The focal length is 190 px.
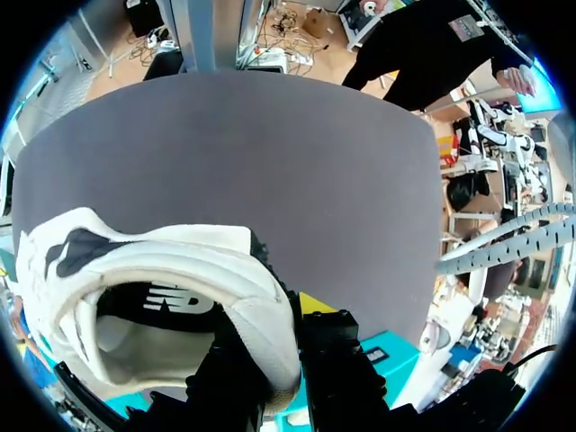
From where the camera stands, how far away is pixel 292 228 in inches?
13.50

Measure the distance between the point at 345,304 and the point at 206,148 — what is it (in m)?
0.423

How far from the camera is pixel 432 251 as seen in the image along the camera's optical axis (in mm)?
467

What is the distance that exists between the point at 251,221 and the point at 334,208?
6.31 inches

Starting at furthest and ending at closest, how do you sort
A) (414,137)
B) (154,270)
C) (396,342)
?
1. (414,137)
2. (396,342)
3. (154,270)

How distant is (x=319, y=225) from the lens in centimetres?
35.6

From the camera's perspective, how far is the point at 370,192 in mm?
385

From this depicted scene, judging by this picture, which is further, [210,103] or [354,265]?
[354,265]

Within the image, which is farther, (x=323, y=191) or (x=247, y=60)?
(x=247, y=60)

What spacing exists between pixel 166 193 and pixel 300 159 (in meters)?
0.251

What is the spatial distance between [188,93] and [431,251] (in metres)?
0.759

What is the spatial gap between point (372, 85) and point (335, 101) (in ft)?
4.785

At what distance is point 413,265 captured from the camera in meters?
0.440

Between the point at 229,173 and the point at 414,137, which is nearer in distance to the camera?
the point at 229,173

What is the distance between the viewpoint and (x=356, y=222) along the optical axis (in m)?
0.378

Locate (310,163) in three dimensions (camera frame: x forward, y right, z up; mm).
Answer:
(346, 44, 108)

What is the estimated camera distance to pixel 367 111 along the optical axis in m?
0.379

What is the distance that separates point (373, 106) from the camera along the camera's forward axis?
1.257 feet

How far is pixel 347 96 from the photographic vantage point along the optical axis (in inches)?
14.32

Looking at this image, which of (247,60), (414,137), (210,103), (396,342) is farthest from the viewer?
(247,60)

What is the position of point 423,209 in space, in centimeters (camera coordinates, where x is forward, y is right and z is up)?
(44.2, 39.0, 3.2)

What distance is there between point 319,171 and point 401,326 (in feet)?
1.746

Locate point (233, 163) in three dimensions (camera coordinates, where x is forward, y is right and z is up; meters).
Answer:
(0.311, -0.092, 0.099)
